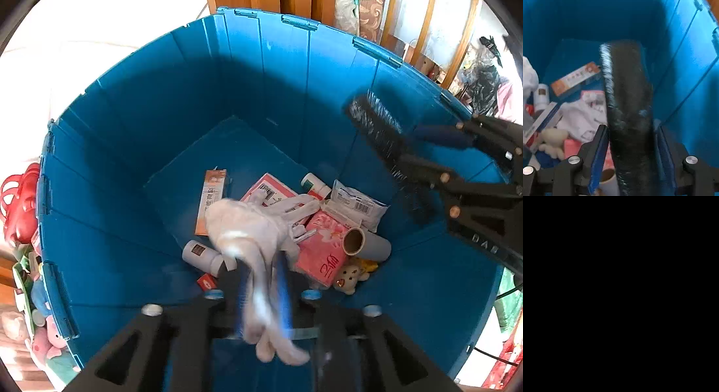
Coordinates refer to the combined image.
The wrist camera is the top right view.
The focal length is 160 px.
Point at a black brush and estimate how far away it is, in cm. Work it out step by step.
Location: (629, 108)
Endpoints: (608, 131), (653, 126)
Size in pixels = √((653 - 608)² + (131 - 126)²) = 45 px
Actual size ≈ 3.2 cm
Depth = focal length × actual size / size in pixels = 160 × 3.2 / 45 = 11.4 cm
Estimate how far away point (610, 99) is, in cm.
11.4
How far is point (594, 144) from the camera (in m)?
0.09
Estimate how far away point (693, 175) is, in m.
0.07
